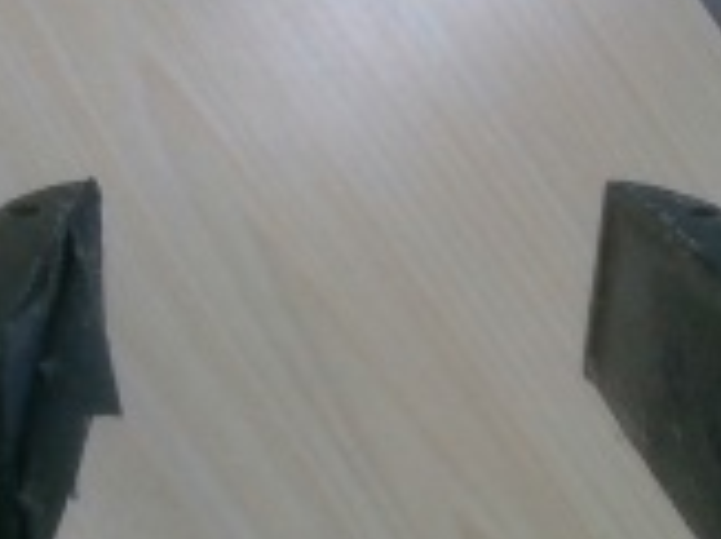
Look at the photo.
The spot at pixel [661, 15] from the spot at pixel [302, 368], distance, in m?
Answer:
The distance is about 0.314 m.
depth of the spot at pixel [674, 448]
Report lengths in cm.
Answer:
9.3 cm from the camera.
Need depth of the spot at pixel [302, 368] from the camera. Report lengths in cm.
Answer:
It's roughly 24.1 cm from the lens.
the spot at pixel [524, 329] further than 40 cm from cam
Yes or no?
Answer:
No
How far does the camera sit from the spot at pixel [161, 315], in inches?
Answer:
That's 8.5 in.
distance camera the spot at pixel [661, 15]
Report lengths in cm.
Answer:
The spot at pixel [661, 15] sits about 46.9 cm away.
